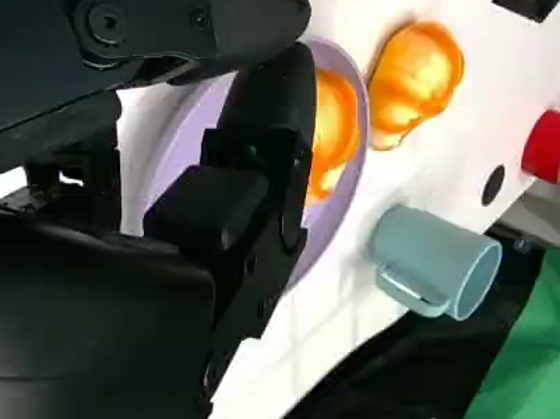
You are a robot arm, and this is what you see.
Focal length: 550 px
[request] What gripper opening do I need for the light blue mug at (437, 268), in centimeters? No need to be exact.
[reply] Roughly 11 centimeters.
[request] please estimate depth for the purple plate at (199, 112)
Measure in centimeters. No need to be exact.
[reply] Roughly 30 centimeters.
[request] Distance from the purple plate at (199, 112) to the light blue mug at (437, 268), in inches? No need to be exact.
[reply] Roughly 11 inches.
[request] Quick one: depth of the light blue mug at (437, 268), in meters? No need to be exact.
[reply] Roughly 0.47 meters.
